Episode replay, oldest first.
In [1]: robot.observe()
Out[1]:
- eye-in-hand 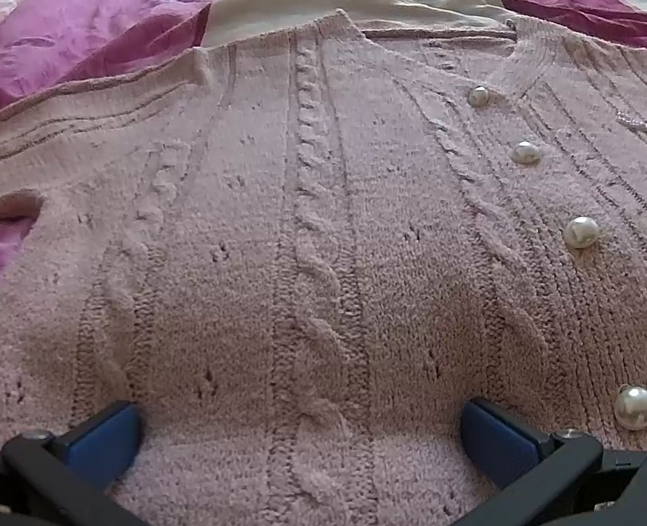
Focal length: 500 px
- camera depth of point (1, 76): 371 millimetres
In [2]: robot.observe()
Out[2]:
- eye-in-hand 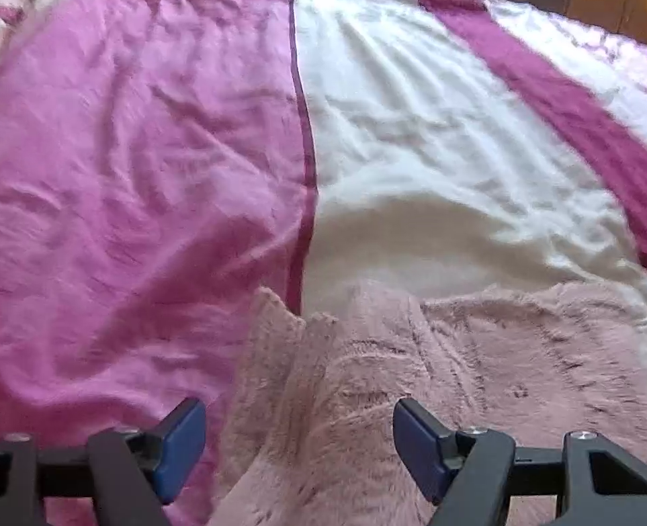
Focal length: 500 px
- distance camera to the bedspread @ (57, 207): 302 millimetres
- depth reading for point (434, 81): 583 millimetres
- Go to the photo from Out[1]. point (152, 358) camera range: 149 millimetres
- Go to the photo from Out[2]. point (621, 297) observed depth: 331 millimetres
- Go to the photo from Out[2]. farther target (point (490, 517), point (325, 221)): point (325, 221)
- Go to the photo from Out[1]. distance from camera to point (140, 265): 179 millimetres
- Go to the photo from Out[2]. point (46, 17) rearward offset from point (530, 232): 217 millimetres
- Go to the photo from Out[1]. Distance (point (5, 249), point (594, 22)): 504 millimetres
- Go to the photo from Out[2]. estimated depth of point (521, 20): 1044 millimetres
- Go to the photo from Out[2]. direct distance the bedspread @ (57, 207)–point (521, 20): 1136 millimetres
